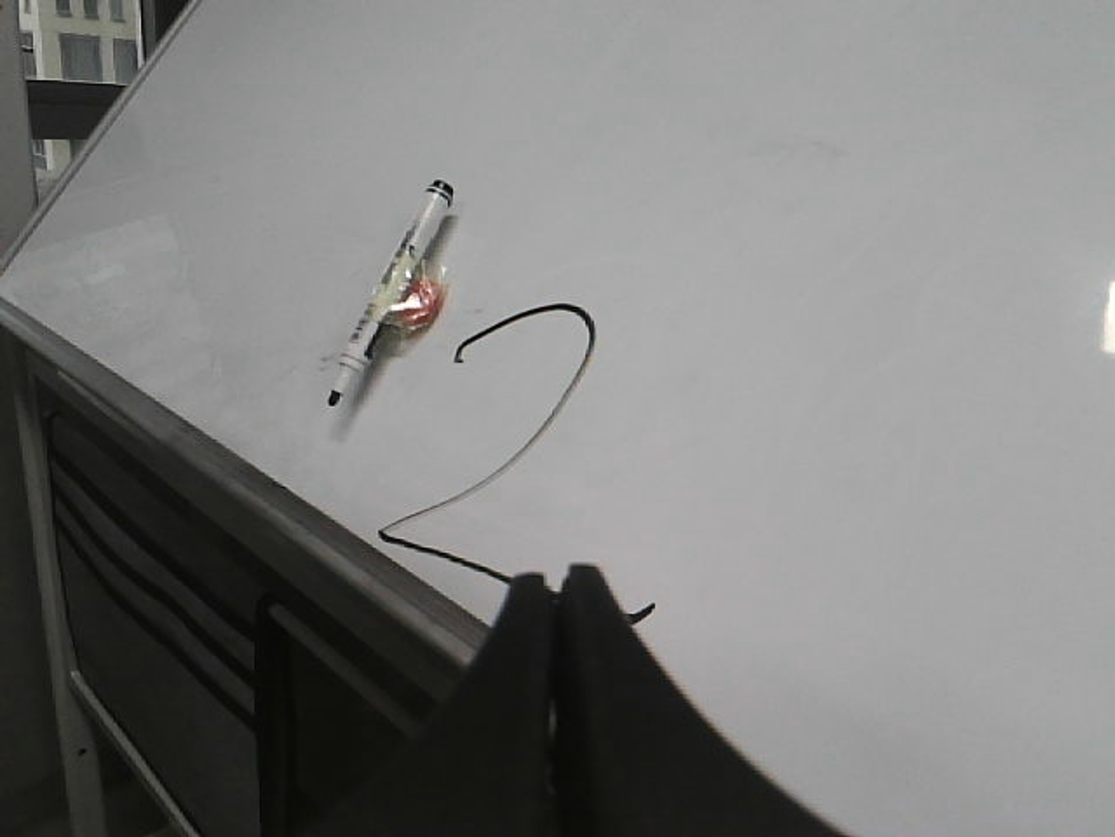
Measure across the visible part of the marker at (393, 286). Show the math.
Actual size ≈ 13.7 cm
Opposite edges: (331, 406), (447, 183)
Size in the image = √((447 − 331)² + (406 − 183)²) = 251 px
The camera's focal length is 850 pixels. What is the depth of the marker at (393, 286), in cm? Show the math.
Distance = focal length × actual size ÷ size in the image = 850 × 13.7 ÷ 251 = 46.4 cm
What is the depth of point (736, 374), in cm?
35.2
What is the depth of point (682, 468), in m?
0.347
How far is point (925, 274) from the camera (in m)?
0.330
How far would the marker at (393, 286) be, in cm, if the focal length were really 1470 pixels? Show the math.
Distance = focal length × actual size ÷ size in the image = 1470 × 13.7 ÷ 251 = 80.2 cm
